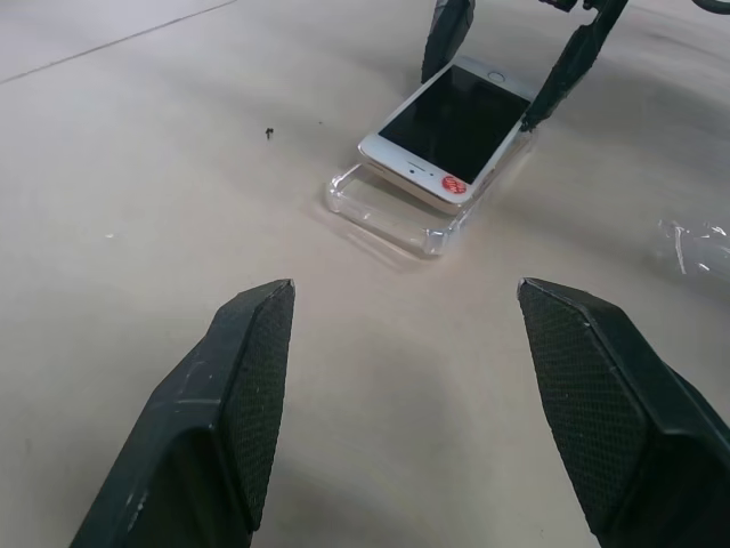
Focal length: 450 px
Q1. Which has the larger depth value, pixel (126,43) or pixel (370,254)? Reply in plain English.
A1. Of pixel (126,43) and pixel (370,254), the more remote from the camera is pixel (126,43).

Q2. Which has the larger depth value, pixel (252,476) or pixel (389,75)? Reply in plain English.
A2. Of pixel (252,476) and pixel (389,75), the more remote from the camera is pixel (389,75).

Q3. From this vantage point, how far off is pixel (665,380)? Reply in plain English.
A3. The depth of pixel (665,380) is 2.4 inches.

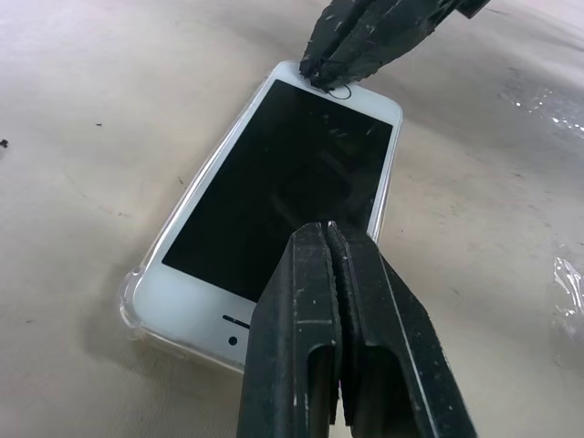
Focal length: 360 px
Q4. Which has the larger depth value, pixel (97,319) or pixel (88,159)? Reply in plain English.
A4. Of pixel (97,319) and pixel (88,159), the more remote from the camera is pixel (88,159).

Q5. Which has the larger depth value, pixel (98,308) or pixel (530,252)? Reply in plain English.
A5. Of pixel (98,308) and pixel (530,252), the more remote from the camera is pixel (530,252).

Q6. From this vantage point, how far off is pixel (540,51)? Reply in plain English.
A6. The depth of pixel (540,51) is 9.3 inches.

